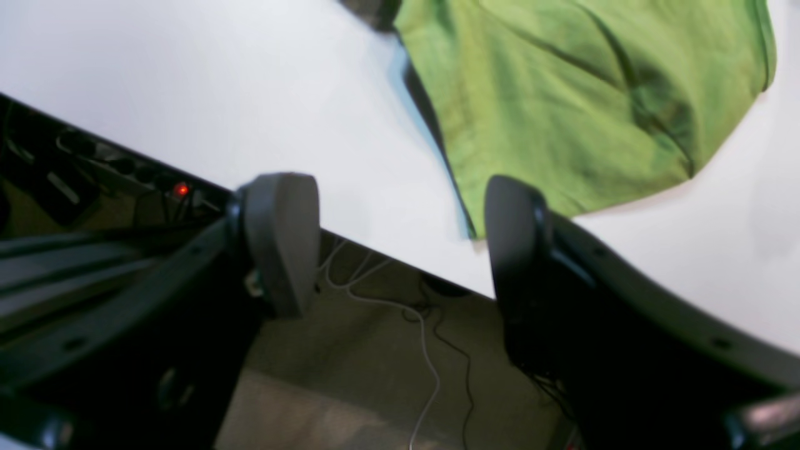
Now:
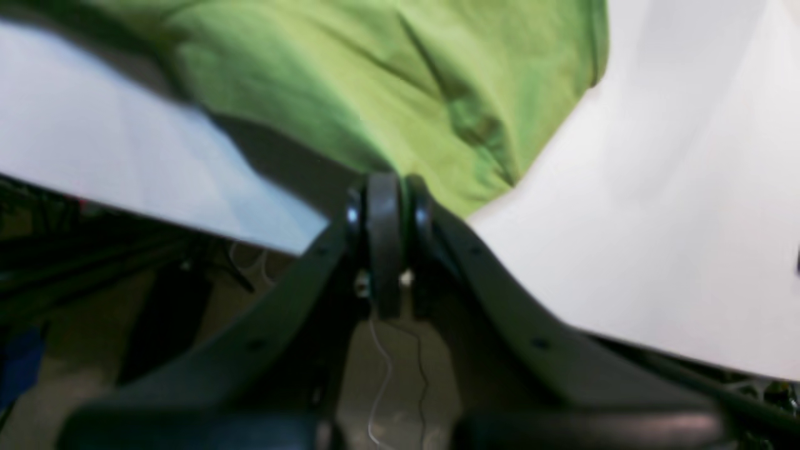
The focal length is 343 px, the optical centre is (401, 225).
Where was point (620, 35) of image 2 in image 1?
[783, 80]
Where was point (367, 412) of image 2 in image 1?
[409, 429]
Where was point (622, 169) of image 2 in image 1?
[775, 219]
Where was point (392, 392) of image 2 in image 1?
[436, 411]
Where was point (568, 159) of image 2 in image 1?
[719, 205]
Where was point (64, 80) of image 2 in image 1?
[273, 106]
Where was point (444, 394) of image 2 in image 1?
[489, 421]
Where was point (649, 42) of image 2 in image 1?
out of view
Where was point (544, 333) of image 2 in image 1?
on the gripper
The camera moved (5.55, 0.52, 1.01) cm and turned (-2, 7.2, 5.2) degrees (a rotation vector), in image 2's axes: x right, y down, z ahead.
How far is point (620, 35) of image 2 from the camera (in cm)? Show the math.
Same point in image 1: (783, 80)
Lens distortion: too large to triangulate
Depth ≈ 20.9 cm
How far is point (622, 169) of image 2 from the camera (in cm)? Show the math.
Same point in image 1: (775, 219)
Lens distortion: too large to triangulate
Depth ≈ 21.7 cm
